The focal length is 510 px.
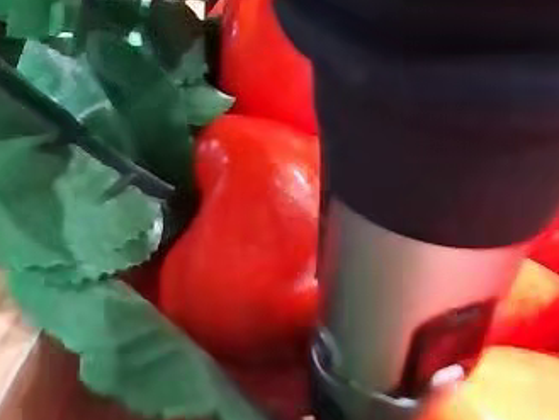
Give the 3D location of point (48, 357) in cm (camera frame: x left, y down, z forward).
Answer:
(4.3, 2.7, 9.4)

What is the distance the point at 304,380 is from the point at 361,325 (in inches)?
1.14

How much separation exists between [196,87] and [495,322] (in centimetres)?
8.2

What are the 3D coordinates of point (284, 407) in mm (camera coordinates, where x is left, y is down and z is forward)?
(0, 37, 104)

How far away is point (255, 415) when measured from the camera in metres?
0.092

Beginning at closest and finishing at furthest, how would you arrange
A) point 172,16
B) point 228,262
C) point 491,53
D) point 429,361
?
point 491,53 → point 429,361 → point 228,262 → point 172,16

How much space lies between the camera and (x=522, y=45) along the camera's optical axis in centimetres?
5.4

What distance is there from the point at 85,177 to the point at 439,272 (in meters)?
0.071

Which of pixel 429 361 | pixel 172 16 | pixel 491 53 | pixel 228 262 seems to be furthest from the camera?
pixel 172 16

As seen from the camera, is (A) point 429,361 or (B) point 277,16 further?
(A) point 429,361

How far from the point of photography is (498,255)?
0.241 feet

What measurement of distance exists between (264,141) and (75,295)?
1.96 inches

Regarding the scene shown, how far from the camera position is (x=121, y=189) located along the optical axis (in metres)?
0.108

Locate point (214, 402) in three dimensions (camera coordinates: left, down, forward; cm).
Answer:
(1.1, 3.2, 9.1)

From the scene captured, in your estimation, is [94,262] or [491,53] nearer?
[491,53]

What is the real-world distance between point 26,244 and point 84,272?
13 millimetres

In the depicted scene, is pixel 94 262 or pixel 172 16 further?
pixel 172 16

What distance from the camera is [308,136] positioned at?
11.7 centimetres

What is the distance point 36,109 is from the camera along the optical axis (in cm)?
10.2

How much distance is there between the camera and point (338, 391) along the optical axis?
9.1 cm

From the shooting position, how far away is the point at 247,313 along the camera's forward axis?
0.343ft

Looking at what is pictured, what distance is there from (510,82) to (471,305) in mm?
35

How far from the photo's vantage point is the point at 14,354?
9.0 cm
